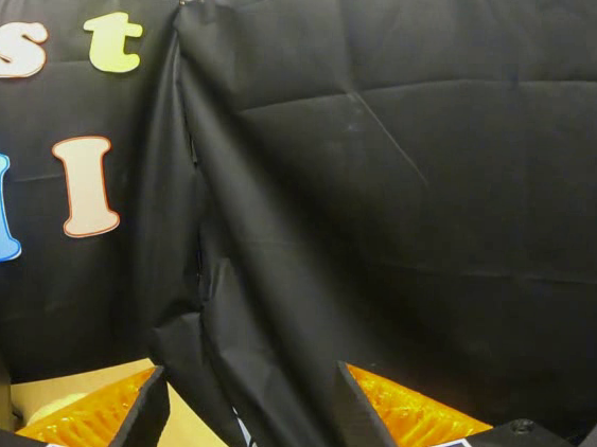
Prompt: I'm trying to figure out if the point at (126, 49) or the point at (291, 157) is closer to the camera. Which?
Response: point at (291, 157)

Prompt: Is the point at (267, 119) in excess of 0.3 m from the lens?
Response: Yes

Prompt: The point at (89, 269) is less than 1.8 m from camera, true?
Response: Yes

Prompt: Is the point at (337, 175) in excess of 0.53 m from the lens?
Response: Yes

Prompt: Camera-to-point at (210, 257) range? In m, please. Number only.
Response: 1.002

